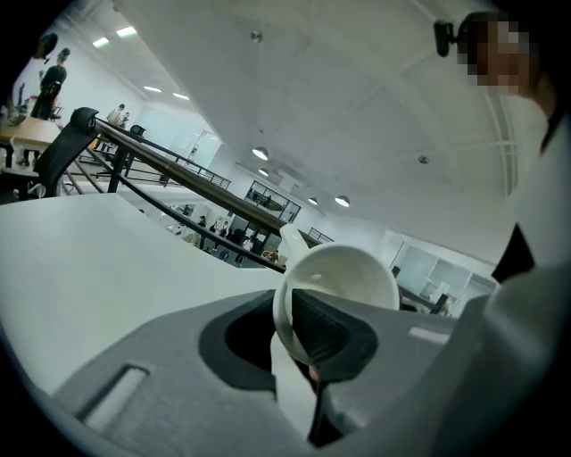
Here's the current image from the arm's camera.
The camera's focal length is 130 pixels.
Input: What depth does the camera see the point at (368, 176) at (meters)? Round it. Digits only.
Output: 3.89
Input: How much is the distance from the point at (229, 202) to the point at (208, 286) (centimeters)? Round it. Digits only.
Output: 38
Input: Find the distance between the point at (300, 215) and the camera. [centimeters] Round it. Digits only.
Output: 791
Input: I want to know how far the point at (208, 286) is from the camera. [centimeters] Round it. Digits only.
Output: 37
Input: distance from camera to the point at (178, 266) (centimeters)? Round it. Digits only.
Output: 36
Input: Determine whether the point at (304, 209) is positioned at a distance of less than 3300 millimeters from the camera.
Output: no
